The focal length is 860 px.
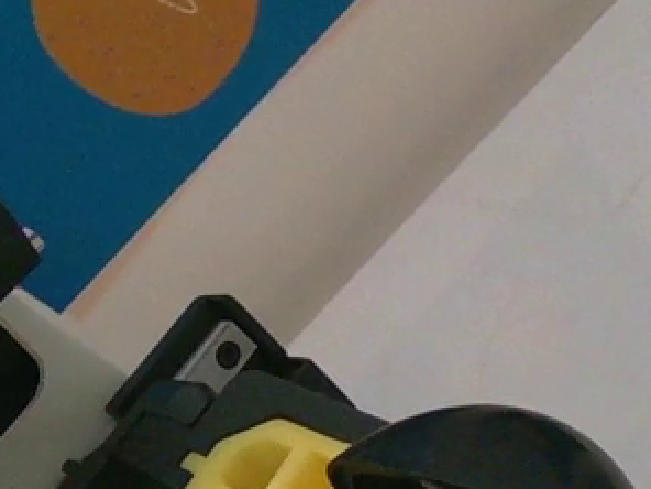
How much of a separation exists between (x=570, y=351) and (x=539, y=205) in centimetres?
13.9

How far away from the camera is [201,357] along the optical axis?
185 millimetres

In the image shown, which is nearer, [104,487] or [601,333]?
[104,487]

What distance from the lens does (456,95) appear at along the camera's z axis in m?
0.757

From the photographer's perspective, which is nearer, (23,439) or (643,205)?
(23,439)

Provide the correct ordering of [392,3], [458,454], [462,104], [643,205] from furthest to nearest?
1. [462,104]
2. [392,3]
3. [643,205]
4. [458,454]

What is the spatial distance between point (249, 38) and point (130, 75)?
0.093 metres

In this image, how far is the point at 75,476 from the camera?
6.44 inches

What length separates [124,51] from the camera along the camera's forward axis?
0.659 meters

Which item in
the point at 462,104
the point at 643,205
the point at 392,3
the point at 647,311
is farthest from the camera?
the point at 462,104

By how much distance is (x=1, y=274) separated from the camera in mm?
153

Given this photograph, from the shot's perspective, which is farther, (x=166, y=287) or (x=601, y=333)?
(x=166, y=287)

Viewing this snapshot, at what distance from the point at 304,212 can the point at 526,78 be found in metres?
0.235

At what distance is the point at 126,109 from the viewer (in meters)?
0.671

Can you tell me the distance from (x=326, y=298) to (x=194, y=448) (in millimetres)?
623

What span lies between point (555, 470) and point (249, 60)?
2.048ft

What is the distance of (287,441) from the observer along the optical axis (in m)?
0.145

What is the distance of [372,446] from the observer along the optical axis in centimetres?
10.9

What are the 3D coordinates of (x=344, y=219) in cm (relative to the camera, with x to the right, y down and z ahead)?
(1.8, -2.1, 75.9)

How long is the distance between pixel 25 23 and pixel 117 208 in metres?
0.143

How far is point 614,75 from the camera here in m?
0.627

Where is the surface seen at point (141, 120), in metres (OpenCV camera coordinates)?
(-0.134, -0.091, 0.677)

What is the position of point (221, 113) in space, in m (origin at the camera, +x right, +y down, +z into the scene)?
(-0.078, -0.100, 0.695)
